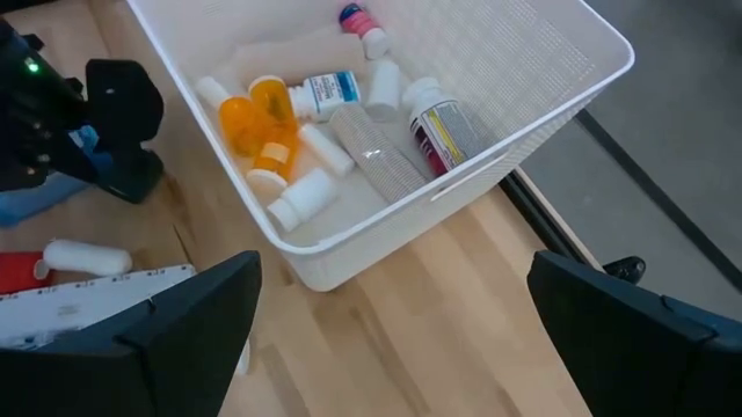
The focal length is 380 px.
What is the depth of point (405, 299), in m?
0.40
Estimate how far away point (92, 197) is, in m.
0.42
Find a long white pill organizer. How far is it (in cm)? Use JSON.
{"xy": [55, 311], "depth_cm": 34.2}
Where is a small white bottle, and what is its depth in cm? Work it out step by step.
Location: (331, 90)
Edges: (294, 106), (359, 88)
Span in the image = sqrt((359 - 294)**2 + (106 - 88)**2) = 67 px
True span ~ 8.1 cm
Depth = focal length * true span / span in the image = 380 * 8.1 / 67 = 45.9 cm
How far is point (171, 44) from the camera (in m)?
0.43
